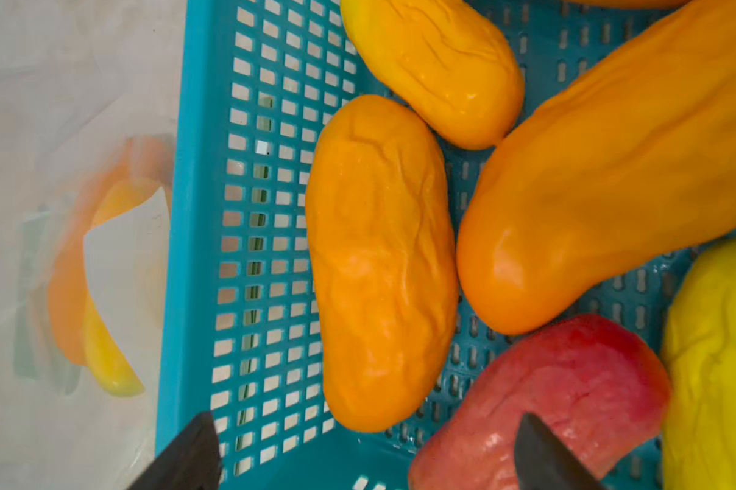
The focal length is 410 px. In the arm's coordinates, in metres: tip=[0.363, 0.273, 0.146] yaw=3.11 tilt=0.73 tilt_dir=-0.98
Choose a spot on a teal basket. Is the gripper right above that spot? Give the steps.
Teal basket: pixel (181, 177)
Going straight down, the gripper lands at: (491, 342)
Gap right in the picture ≈ -0.100 m
Gap up in the picture ≈ 0.070 m
Picture right, in the arm's axes = (cos(yaw), sin(yaw)) = (cos(3.11), sin(3.11)) = (-1.000, 0.032)
Picture up, in the arm's axes = (-sin(yaw), cos(yaw)) = (-0.032, -1.000)
Move = gap right × picture right + gap up × picture up = -0.100 × (-1.000, 0.032) + 0.070 × (-0.032, -1.000) = (0.098, -0.073) m
Goal = tip + move = (0.363, 0.273) + (0.098, -0.073) = (0.461, 0.200) m
Length of the move = √(0.098² + (-0.073)²) = 0.122 m
Lined up (within 0.02 m)? 0.122 ≥ 0.02, so no
